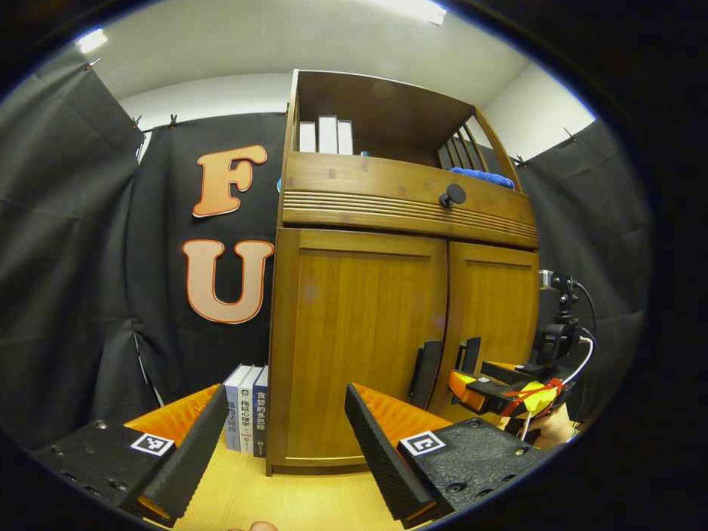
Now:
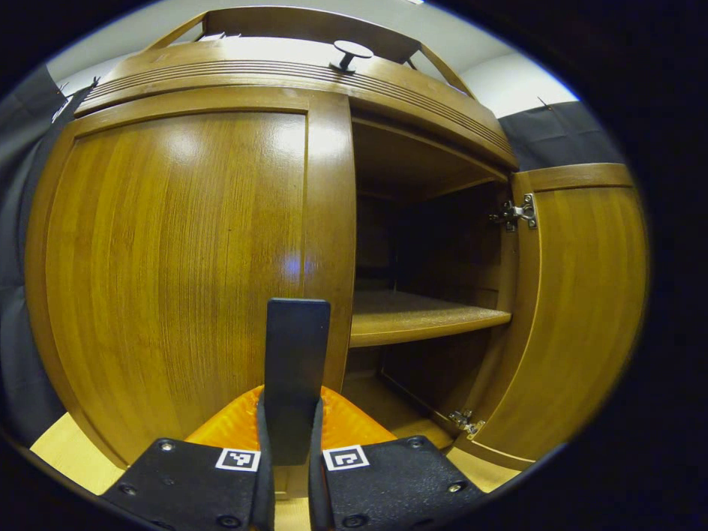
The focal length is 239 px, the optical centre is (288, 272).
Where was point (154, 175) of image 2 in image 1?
[376, 289]
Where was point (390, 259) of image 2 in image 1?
hidden
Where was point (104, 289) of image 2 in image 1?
[347, 342]
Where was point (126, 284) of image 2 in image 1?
[361, 339]
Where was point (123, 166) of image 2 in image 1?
[356, 280]
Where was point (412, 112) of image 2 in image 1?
[480, 237]
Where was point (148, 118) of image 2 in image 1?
[364, 251]
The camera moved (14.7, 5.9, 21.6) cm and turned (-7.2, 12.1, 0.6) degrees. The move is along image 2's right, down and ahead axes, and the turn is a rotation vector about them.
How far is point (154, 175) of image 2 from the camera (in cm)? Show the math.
Match in image 1: (376, 289)
Lens distortion: too large to triangulate
Depth by eye: about 13.3 cm
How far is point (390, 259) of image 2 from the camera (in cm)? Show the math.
Match in image 1: hidden, so can't triangulate
Depth by eye: about 53.2 cm
